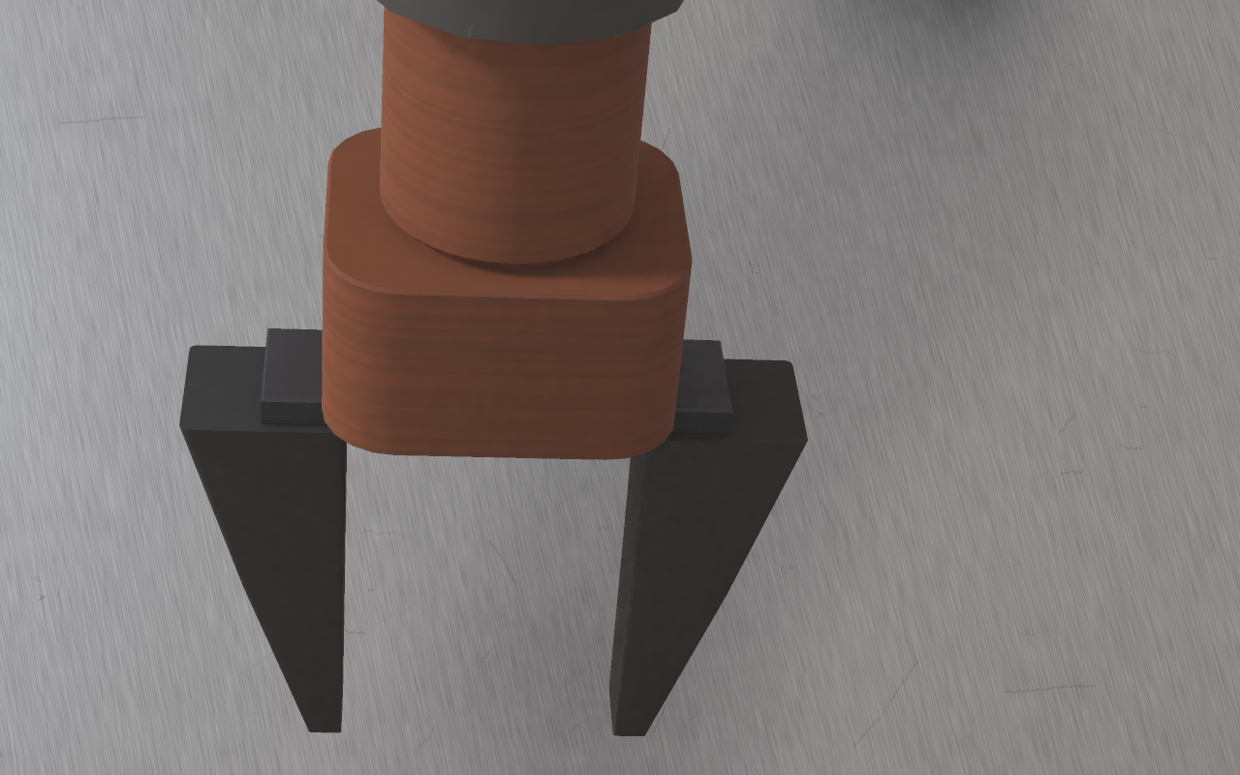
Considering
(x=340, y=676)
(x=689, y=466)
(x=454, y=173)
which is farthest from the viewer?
(x=340, y=676)

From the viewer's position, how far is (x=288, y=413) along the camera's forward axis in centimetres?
45.4

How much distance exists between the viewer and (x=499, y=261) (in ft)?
1.39

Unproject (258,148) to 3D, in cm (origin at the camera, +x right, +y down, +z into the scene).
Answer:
(-12.6, -8.3, 86.3)

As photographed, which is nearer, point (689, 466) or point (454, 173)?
point (454, 173)

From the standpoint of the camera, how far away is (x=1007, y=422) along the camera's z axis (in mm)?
839

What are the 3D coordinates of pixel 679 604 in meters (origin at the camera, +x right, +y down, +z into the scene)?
(0.012, 0.043, 0.490)

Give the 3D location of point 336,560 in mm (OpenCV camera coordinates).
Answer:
(-55, 33, 477)

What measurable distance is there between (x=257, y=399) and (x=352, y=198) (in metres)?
0.04

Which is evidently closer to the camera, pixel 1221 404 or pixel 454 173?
pixel 454 173

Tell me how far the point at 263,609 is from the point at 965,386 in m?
0.41

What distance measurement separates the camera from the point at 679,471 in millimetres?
467

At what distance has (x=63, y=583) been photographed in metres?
0.83

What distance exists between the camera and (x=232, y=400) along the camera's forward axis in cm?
46.1

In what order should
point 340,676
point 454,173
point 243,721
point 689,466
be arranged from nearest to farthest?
1. point 454,173
2. point 689,466
3. point 340,676
4. point 243,721

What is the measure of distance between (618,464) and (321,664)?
34.8 cm

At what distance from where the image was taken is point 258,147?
86.4 cm

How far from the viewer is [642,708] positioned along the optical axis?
509 millimetres

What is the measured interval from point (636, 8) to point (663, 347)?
0.217 feet

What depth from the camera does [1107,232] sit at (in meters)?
0.85

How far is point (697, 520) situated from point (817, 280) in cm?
38.5

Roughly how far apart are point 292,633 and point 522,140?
12.9 cm
